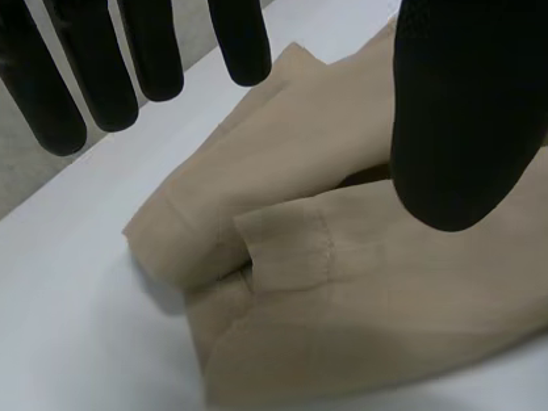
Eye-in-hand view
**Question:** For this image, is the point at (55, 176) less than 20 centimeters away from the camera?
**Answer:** No

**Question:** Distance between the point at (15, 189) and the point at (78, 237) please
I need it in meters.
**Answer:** 0.208 meters

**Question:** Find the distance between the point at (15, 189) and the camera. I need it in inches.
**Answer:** 21.5 inches

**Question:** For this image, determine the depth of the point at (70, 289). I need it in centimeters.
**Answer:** 32.7 centimeters

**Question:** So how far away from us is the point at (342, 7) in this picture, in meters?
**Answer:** 0.561 meters

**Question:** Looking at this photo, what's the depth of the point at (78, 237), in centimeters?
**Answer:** 39.2 centimeters

